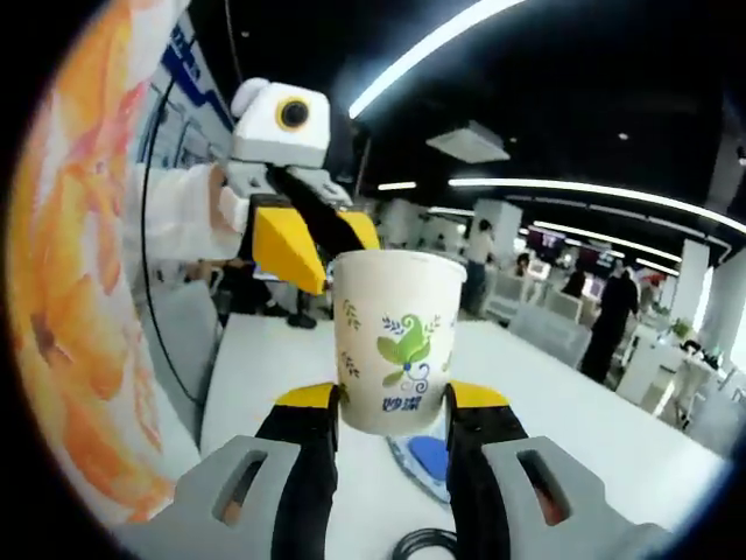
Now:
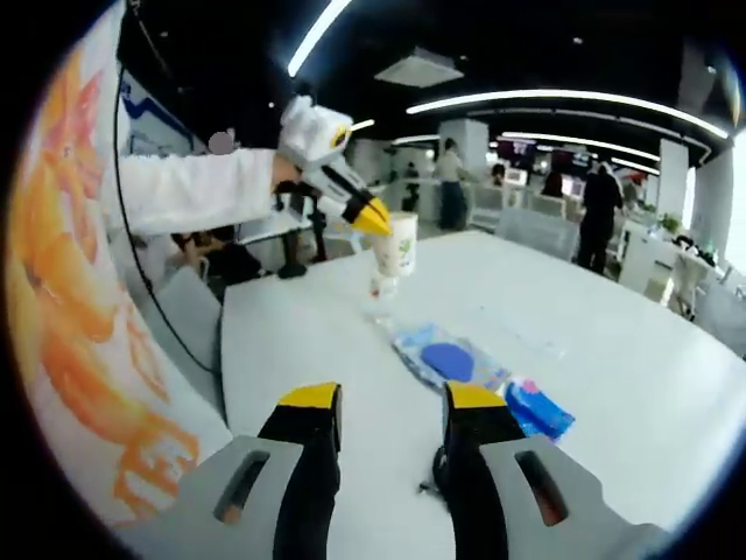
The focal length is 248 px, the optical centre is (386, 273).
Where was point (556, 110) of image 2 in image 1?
[590, 205]
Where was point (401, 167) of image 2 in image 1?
[431, 236]
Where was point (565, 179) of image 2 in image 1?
[587, 278]
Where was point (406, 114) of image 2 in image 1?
[447, 185]
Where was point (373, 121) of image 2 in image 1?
[415, 185]
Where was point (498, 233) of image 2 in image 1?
[511, 326]
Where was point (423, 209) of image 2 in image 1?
hidden
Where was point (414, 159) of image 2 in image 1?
[445, 231]
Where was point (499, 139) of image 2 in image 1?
[530, 228]
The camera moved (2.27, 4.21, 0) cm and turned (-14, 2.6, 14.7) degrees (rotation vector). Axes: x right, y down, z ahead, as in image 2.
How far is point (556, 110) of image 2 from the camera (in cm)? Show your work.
In image 1: (590, 205)
Lens distortion: too large to triangulate
Depth ≈ 325.2 cm
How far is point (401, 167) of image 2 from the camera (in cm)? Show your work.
In image 1: (431, 236)
Lens distortion: small
Without the rotation = (431, 236) rotated by (14, -2.6, -14.7) degrees = (403, 162)
Shift in y = 162 − 167 = -5 px, too small to triangulate
Depth ≈ 471.0 cm
